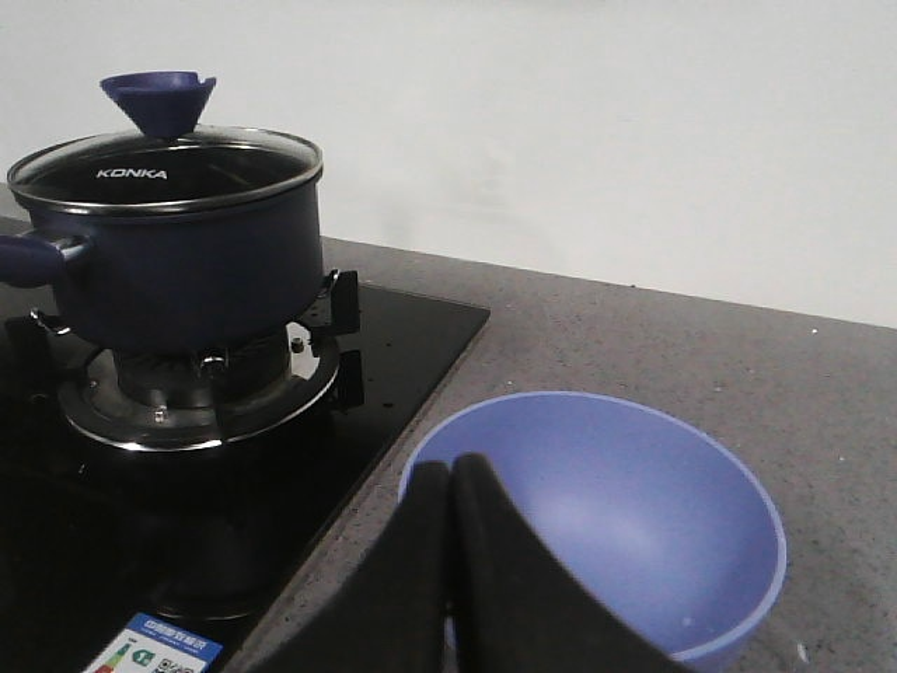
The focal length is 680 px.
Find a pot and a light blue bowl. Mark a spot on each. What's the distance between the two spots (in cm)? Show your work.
Pot: at (173, 241), depth ~ 34.5 cm
Light blue bowl: at (649, 511), depth ~ 32.7 cm
Difference across the image ~ 26.7 cm
Depth difference = 34.5 - 32.7 = 1.8 cm
Total distance = sqrt(difference across the image**2 + depth difference**2) = sqrt(26.7**2 + 1.8**2) = 26.8 cm
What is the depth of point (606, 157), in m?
0.596
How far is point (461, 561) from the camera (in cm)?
9.1
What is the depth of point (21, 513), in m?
0.360
